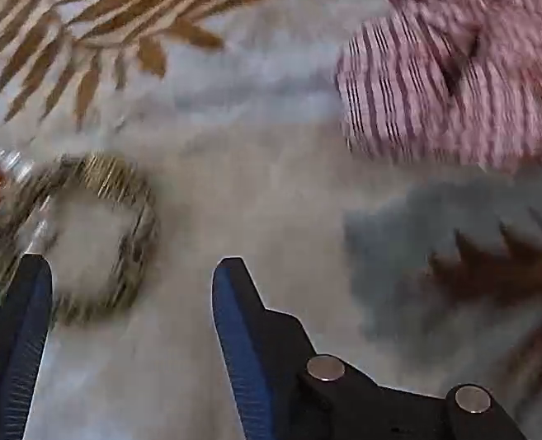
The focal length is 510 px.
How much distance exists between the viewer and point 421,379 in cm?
13.0

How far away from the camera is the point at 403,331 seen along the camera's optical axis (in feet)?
0.447

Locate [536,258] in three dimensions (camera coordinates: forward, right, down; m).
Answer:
(0.137, 0.081, 0.014)

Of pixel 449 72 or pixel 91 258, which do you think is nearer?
pixel 449 72

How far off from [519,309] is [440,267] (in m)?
0.028

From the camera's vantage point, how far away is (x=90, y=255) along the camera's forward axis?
0.159 m

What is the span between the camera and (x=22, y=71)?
197mm

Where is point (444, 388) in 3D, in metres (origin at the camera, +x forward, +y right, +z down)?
(0.128, 0.049, 0.046)

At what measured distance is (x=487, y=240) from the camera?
0.465ft

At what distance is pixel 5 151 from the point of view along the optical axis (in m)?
0.181

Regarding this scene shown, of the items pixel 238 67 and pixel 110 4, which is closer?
pixel 238 67

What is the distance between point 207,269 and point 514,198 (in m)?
0.097

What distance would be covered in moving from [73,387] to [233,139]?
95 millimetres

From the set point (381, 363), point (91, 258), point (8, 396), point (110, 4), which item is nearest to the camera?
point (8, 396)

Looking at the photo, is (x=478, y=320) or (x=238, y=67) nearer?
(x=478, y=320)

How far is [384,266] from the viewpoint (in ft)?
0.473

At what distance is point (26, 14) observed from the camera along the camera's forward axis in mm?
212

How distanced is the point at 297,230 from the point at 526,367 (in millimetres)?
82

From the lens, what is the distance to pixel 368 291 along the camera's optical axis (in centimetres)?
14.2

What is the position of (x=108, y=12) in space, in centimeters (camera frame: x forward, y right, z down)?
(20.0, -6.9, -9.1)

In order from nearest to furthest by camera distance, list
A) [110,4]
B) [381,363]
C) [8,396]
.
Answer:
1. [8,396]
2. [381,363]
3. [110,4]

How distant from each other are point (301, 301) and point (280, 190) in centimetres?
3.6

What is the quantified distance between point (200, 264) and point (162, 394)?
41mm
